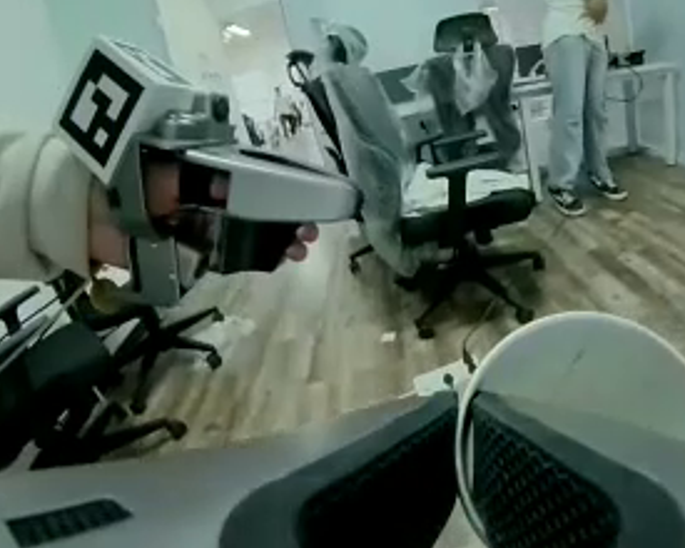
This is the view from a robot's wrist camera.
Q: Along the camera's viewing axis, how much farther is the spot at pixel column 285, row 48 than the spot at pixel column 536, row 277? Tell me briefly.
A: Close to 102 centimetres.
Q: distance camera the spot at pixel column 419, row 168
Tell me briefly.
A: Somewhere near 153 centimetres.
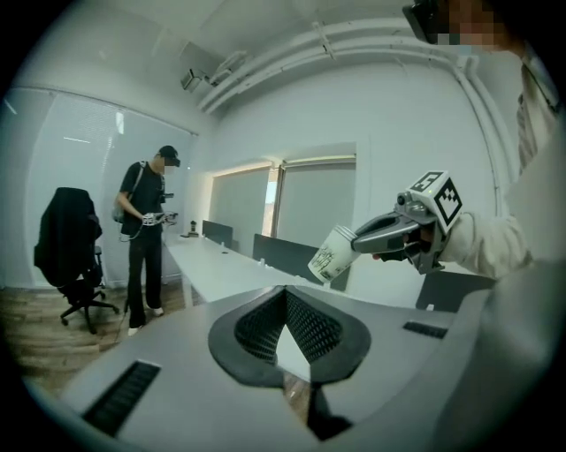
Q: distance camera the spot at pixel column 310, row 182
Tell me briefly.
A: Somewhere near 115 centimetres.
